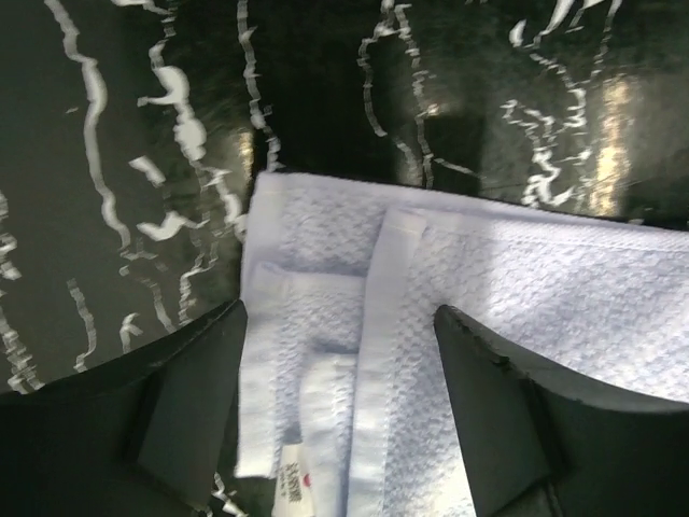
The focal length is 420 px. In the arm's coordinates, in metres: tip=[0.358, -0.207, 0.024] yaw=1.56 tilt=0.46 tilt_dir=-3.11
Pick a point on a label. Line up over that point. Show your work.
Label: at (293, 485)
Going straight down, the gripper lands at: (341, 310)
Error right in the image ≈ -0.019 m
Error up in the image ≈ -0.083 m
Image right, in the arm's axes = (cos(yaw), sin(yaw)) = (cos(1.56), sin(1.56)) = (0.011, 1.000)
Image up, in the arm's axes = (-sin(yaw), cos(yaw)) = (-1.000, 0.011)
Move = error right × image right + error up × image up = -0.019 × (0.011, 1.000) + (-0.083) × (-1.000, 0.011) = (0.083, -0.020) m
Goal = tip + move = (0.358, -0.207) + (0.083, -0.020) = (0.441, -0.227) m
Length of the move = √(0.083² + (-0.020)²) = 0.085 m
Already lined up (within 0.02 m)? 0.085 ≥ 0.02, so no
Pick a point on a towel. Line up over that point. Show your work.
Towel: at (305, 315)
Going straight down, the gripper lands at: (341, 310)
Error right in the image ≈ -0.013 m
Error up in the image ≈ -0.003 m
Image right, in the arm's axes = (cos(yaw), sin(yaw)) = (cos(1.56), sin(1.56)) = (0.011, 1.000)
Image up, in the arm's axes = (-sin(yaw), cos(yaw)) = (-1.000, 0.011)
Move = error right × image right + error up × image up = -0.013 × (0.011, 1.000) + (-0.003) × (-1.000, 0.011) = (0.003, -0.013) m
Goal = tip + move = (0.358, -0.207) + (0.003, -0.013) = (0.361, -0.220) m
Length of the move = √(0.003² + (-0.013)²) = 0.013 m
Already lined up (within 0.02 m)? 0.013 < 0.02, so yes
